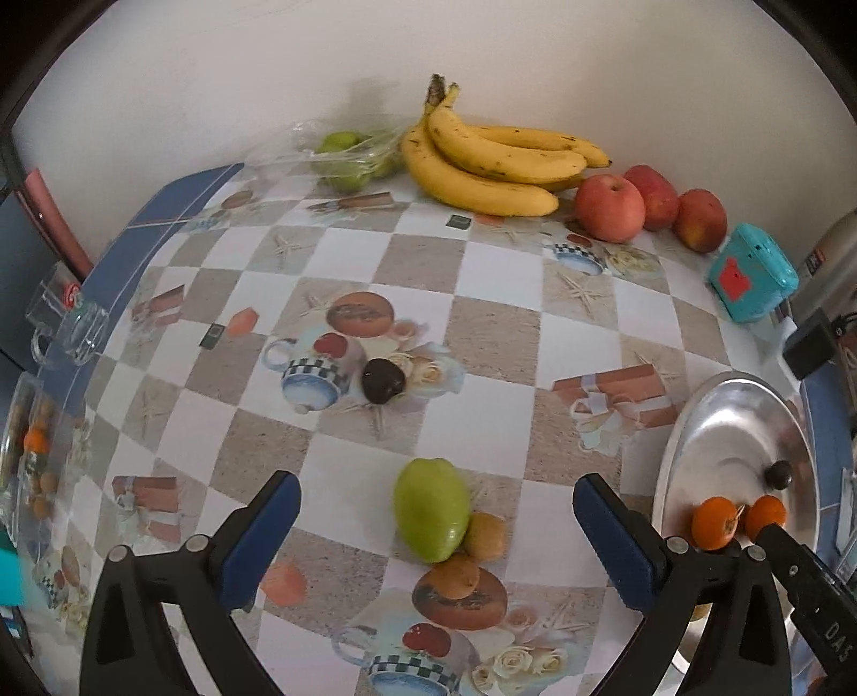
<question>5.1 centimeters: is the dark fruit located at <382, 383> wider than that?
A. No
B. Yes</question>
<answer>A</answer>
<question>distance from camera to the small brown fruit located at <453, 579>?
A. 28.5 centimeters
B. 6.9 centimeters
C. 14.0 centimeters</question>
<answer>C</answer>
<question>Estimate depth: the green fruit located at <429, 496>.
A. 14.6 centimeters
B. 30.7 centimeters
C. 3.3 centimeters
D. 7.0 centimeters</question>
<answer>A</answer>
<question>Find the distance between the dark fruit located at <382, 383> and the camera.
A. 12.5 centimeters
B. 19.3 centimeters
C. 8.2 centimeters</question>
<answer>B</answer>
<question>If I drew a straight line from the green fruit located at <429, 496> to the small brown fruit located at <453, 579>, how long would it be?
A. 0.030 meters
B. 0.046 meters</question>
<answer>B</answer>
